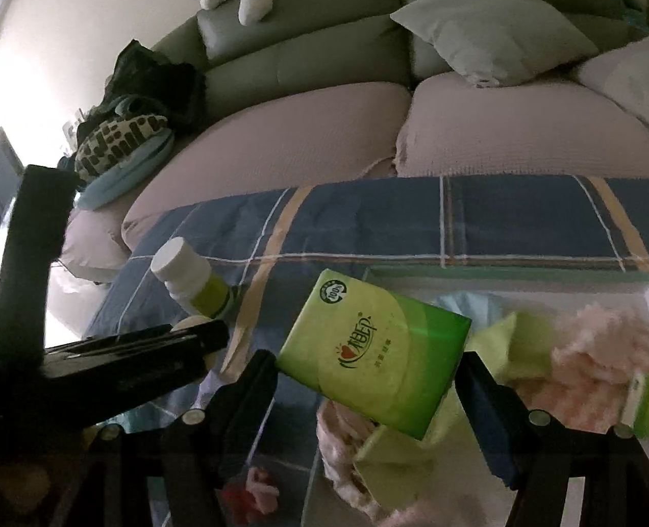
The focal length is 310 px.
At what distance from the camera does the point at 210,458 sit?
63 mm

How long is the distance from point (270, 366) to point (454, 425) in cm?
13.0

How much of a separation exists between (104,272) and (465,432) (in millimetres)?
1294

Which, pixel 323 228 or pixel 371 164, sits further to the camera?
pixel 371 164

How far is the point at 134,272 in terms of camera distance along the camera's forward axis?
47.1 cm

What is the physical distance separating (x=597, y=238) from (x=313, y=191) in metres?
0.387

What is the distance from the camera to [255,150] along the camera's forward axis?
2.137 ft

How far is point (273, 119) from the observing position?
2.470 feet

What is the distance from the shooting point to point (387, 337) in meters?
0.104

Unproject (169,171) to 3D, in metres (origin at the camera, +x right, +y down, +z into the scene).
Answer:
(-0.438, -0.255, 0.774)

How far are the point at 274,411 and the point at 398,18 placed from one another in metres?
0.940

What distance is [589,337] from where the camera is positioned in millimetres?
145

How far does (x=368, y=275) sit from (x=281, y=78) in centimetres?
87.0

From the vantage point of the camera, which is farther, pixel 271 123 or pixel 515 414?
pixel 271 123

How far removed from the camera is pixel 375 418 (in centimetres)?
9.2

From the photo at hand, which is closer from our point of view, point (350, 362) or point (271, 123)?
point (350, 362)

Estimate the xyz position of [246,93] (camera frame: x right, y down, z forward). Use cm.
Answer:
(-28.1, -57.8, 93.8)

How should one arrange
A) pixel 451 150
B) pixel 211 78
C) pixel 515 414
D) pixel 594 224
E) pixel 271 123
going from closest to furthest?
pixel 515 414
pixel 594 224
pixel 451 150
pixel 271 123
pixel 211 78

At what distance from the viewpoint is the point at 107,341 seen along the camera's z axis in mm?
154

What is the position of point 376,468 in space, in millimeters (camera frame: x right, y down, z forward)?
(28, 126, 161)

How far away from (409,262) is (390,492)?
0.704 feet

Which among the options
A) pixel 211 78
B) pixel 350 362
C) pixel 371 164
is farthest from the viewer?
pixel 211 78

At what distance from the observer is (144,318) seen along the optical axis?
0.390m
